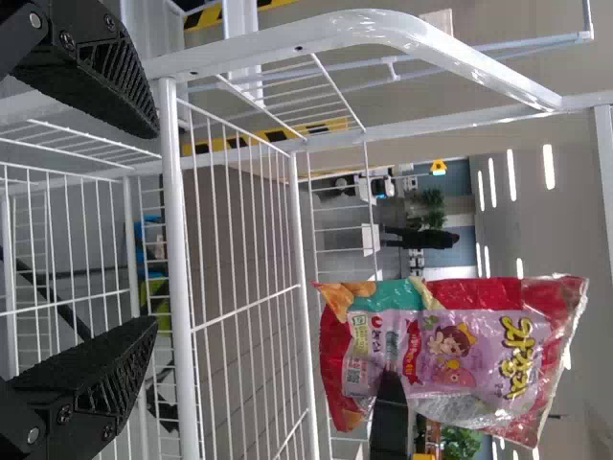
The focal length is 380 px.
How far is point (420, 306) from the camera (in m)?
0.325
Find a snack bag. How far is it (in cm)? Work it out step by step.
Position in the image: (473, 347)
Edge pixels: (321, 364), (560, 361)
Apparent size = √((560 − 321)² + (364 − 361)²) = 239 px
Physical size ≈ 20.1 cm
Depth = focal length × physical size ÷ apparent size = 380 × 20.1 ÷ 239 = 32.0 cm
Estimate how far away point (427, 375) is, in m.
0.323
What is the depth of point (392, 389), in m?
0.306
